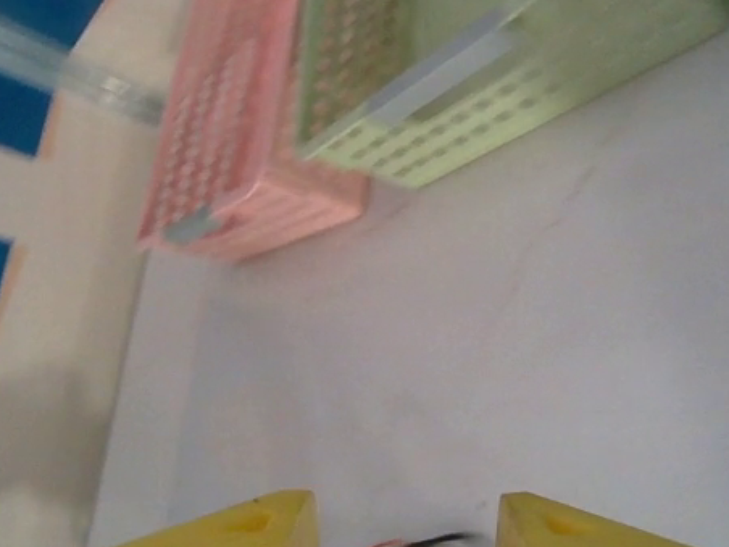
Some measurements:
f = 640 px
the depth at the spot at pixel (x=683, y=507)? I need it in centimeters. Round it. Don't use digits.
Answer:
Twenty-one centimetres.
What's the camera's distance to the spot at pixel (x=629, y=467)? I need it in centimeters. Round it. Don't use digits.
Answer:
Twenty-three centimetres.
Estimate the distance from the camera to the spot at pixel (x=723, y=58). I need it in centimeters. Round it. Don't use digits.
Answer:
Twenty-five centimetres.
